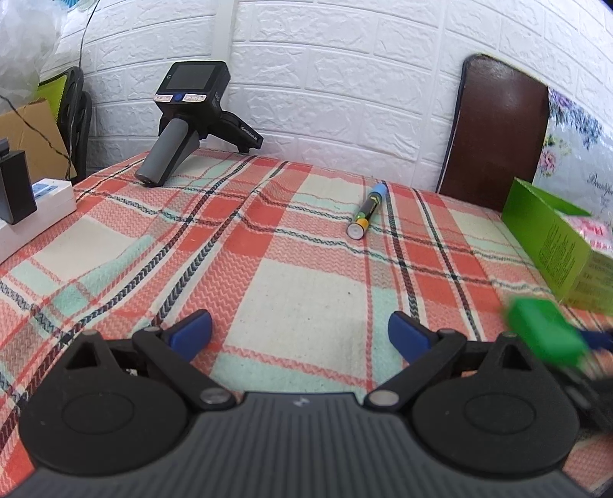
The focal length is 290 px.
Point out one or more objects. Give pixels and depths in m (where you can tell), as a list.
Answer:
- plaid cloth (299, 284): 0.186 m
- tall green carton (556, 245)
- marker (367, 211): 0.267 m

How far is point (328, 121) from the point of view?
410 millimetres

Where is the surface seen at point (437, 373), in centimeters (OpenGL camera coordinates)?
(3.9, -3.6, -6.9)

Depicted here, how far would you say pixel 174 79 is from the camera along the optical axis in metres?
0.297

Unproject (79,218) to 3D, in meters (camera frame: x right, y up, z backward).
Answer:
(-0.212, 0.029, -0.216)

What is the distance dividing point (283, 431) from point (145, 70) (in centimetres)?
57.1

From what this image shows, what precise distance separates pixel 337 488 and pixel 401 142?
1.474 ft

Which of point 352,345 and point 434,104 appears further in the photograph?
point 434,104

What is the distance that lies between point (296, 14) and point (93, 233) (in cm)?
40.1

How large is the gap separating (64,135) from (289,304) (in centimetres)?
53.1

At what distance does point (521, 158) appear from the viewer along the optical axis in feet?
1.142

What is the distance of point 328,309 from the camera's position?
0.170m

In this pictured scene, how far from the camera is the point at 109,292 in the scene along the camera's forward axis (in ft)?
0.500

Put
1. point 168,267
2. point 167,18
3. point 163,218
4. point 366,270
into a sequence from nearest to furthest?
point 168,267 < point 366,270 < point 163,218 < point 167,18

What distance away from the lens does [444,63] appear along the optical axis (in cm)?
32.6

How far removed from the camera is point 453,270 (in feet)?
0.737

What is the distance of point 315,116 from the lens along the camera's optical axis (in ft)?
1.340

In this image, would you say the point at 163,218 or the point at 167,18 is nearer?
the point at 163,218
